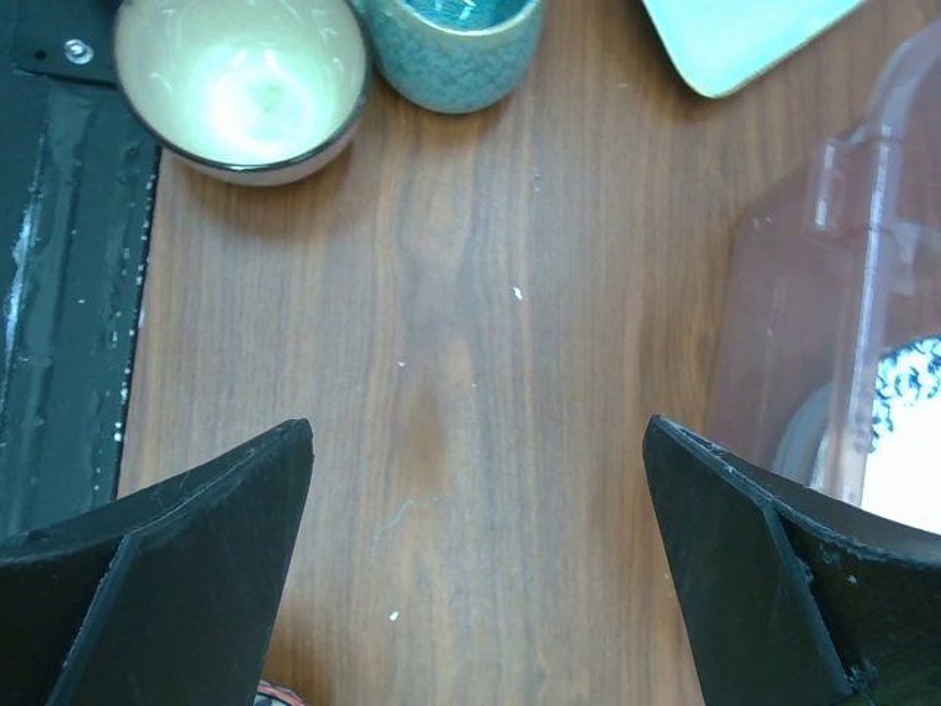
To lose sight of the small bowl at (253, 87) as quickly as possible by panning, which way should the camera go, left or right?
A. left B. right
B

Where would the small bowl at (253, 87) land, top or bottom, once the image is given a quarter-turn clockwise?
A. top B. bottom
A

